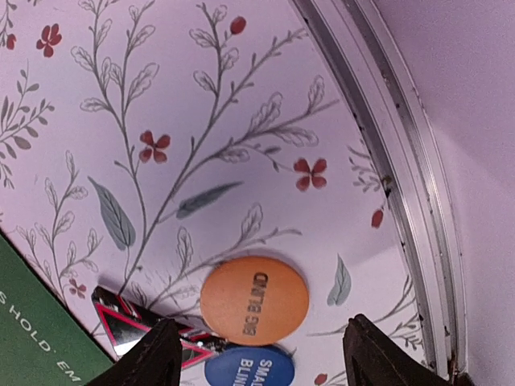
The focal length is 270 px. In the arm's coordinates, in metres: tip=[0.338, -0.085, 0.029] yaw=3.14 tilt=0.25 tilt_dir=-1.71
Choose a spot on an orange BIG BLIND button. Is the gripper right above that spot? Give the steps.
Orange BIG BLIND button: at (254, 297)
Spot straight below the gripper: (260, 302)
Offset right in the picture ≈ -0.002 m
Offset up in the picture ≈ 0.002 m
Picture right, in the arm's axes = (cos(yaw), sin(yaw)) = (cos(3.14), sin(3.14)) = (-1.000, 0.002)
Picture up, in the arm's axes = (-sin(yaw), cos(yaw)) = (-0.002, -1.000)
Move = offset right × picture right + offset up × picture up = -0.002 × (-1.000, 0.002) + 0.002 × (-0.002, -1.000) = (0.002, -0.002) m
Target = tip + move = (0.338, -0.085) + (0.002, -0.002) = (0.340, -0.087) m
Length of the move = √(0.002² + (-0.002)²) = 0.003 m
Lined up (within 0.02 m)? 0.003 < 0.02, so yes
